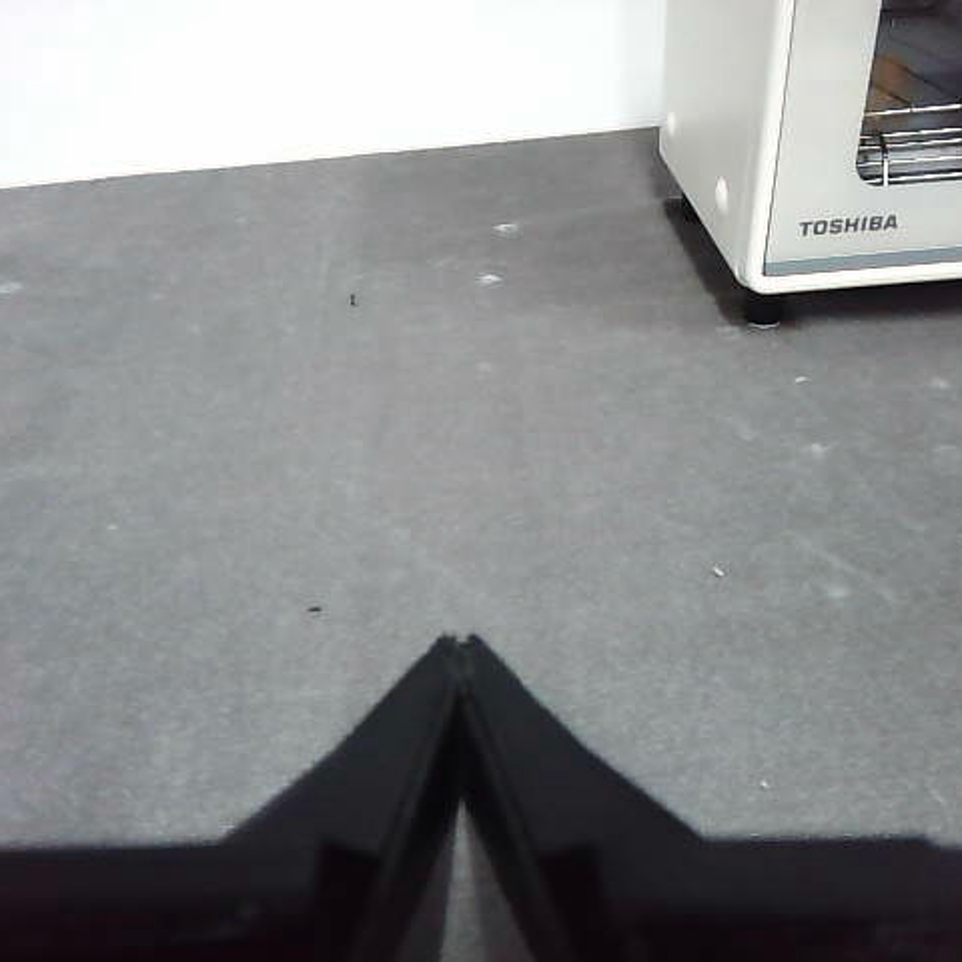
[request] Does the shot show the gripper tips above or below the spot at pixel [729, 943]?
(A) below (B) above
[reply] B
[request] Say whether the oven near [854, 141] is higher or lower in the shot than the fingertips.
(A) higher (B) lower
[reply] A
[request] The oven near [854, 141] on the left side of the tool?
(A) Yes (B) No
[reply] B
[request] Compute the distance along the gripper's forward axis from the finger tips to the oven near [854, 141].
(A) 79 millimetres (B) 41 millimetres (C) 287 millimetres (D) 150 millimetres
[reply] C
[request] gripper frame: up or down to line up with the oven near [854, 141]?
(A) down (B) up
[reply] B
